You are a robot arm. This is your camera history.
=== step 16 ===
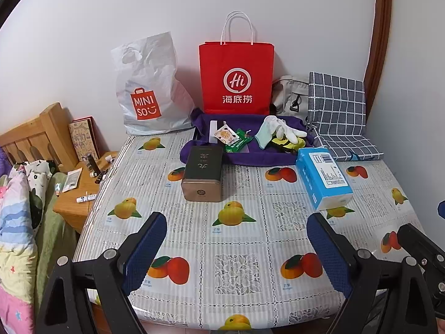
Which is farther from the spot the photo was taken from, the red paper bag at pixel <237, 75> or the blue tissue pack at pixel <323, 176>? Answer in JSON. {"value": "red paper bag"}
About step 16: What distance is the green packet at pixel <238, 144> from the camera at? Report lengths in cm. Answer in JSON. {"value_cm": 53.1}
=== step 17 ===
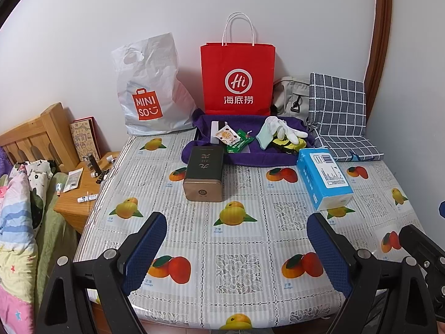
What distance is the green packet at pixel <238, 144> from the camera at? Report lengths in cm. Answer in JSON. {"value_cm": 53.7}
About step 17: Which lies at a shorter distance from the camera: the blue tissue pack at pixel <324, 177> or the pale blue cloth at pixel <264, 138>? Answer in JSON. {"value": "blue tissue pack"}
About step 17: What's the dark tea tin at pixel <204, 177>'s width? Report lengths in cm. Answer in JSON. {"value_cm": 7.9}
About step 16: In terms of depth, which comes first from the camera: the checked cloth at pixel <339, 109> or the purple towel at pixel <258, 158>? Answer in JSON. {"value": "purple towel"}
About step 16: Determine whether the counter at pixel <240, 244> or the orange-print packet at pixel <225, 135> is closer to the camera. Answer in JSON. {"value": "counter"}
